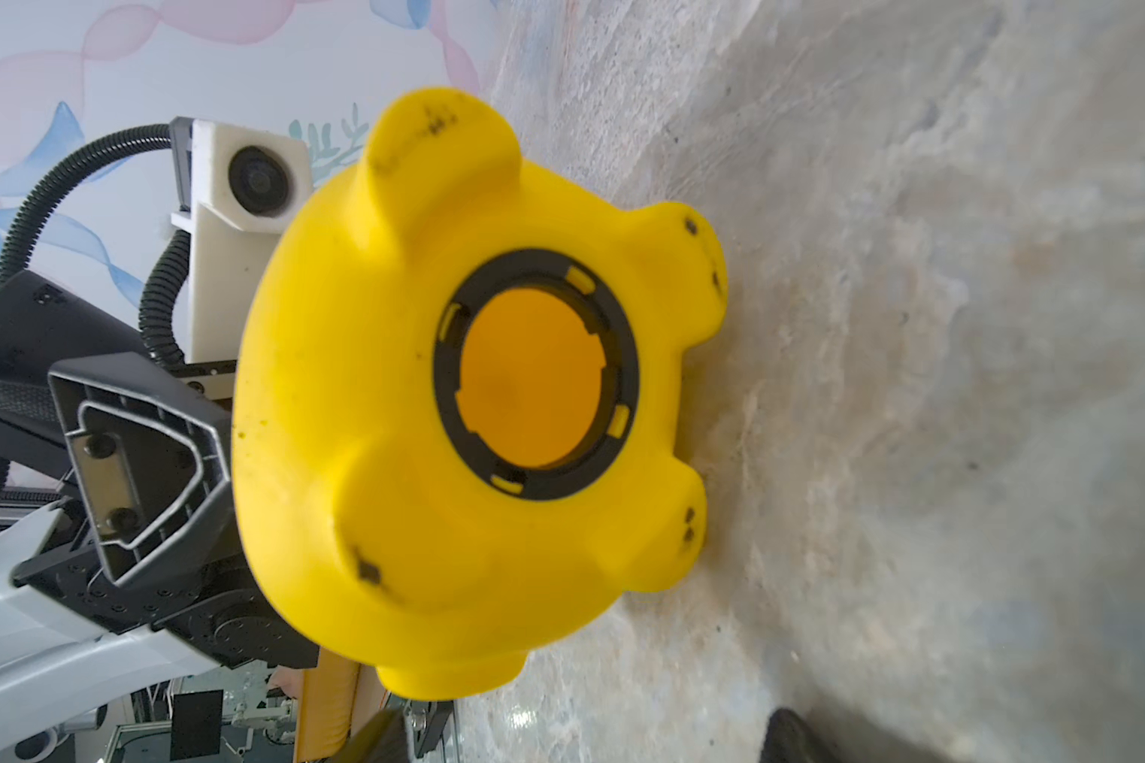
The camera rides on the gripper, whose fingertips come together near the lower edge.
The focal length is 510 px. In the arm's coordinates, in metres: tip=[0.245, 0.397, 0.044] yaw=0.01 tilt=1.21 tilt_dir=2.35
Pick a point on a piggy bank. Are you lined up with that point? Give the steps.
Piggy bank: pixel (468, 490)
Where the gripper would land, going straight down: (725, 722)
Gap right in the image ≈ 0.007 m, after correcting for the viewing angle (in raw pixels, the point is left of the landing spot)
Gap up in the image ≈ 0.040 m
Image right, in the arm's axes = (cos(yaw), sin(yaw)) = (cos(0.01), sin(0.01)) = (1.000, 0.010)
Image up, in the arm's axes = (-sin(yaw), cos(yaw)) = (-0.010, 1.000)
Move = gap right × image right + gap up × image up = 0.007 × (1.000, 0.010) + 0.040 × (-0.010, 1.000) = (0.007, 0.040) m
Target = tip + move = (0.245, 0.397) + (0.007, 0.040) = (0.252, 0.437) m
Distance to move = √(0.007² + 0.040²) = 0.041 m
Lined up (within 0.02 m)? 0.041 ≥ 0.02, so no
